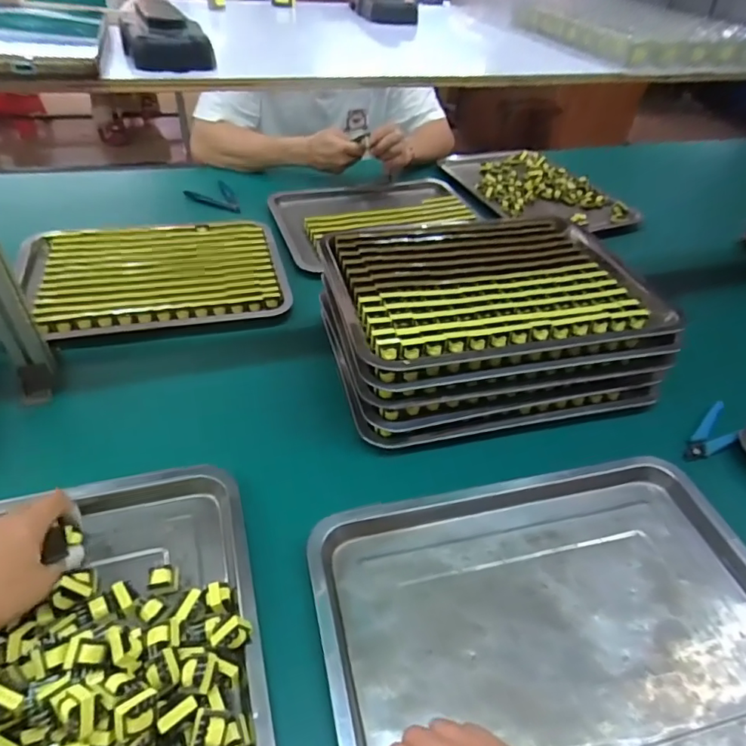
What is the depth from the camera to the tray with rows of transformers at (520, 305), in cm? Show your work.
Edge pixels: (344, 319), (661, 300)
Physical size across the line of sight ≈ 40.7 cm
Size in pixels = √((661 − 344)² + (319 − 300)²) = 318 px
Focal length ≈ 510 px
Distance from the camera = focal length × physical size / size in pixels = 510 × 40.7 / 318 = 65.3 cm
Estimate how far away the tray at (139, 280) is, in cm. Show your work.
Edge pixels: (22, 289), (281, 261)
Physical size across the line of sight ≈ 40.4 cm
Size in pixels = √((281 − 22)² + (289 − 261)²) = 261 px
Distance from the camera = focal length × physical size / size in pixels = 510 × 40.4 / 261 = 78.9 cm
